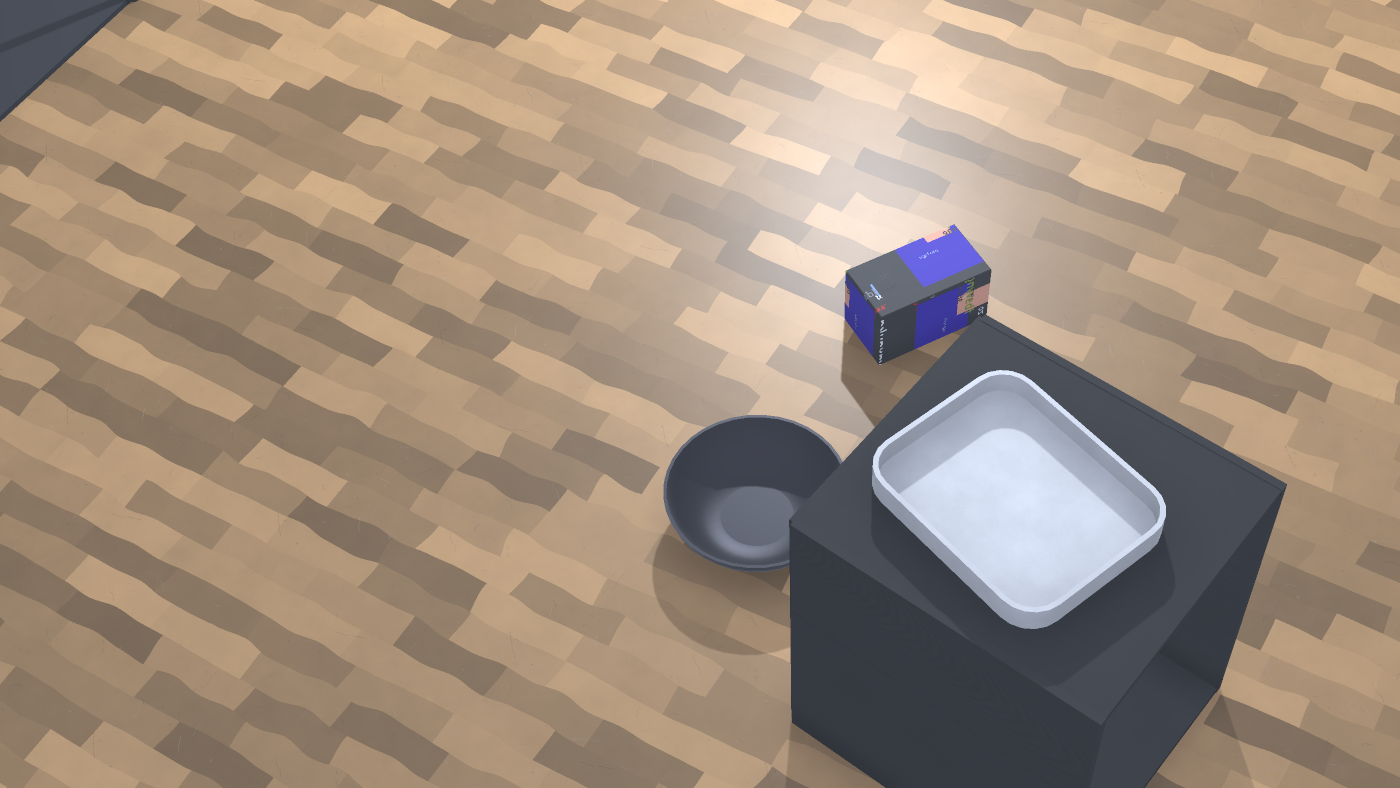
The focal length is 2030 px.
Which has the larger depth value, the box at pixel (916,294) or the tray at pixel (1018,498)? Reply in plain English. Ranking the box at pixel (916,294) and the tray at pixel (1018,498) by depth, the farther comes out as the box.
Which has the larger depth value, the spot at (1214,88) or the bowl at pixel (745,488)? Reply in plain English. Ranking the spot at (1214,88) and the bowl at pixel (745,488) by depth, the farther comes out as the spot at (1214,88).
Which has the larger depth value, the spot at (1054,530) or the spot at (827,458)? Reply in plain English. Ranking the spot at (1054,530) and the spot at (827,458) by depth, the farther comes out as the spot at (827,458).
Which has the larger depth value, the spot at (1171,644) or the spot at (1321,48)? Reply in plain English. Ranking the spot at (1171,644) and the spot at (1321,48) by depth, the farther comes out as the spot at (1321,48).
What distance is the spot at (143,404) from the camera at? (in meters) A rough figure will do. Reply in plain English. The camera sees the spot at (143,404) at a depth of 2.0 metres.
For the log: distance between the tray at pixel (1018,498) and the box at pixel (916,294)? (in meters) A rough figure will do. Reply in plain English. The 3D distance between the tray at pixel (1018,498) and the box at pixel (916,294) comes to 0.5 metres.
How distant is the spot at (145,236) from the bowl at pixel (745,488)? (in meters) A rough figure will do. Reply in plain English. As the crow flies, the bowl at pixel (745,488) to the spot at (145,236) is 0.7 metres.
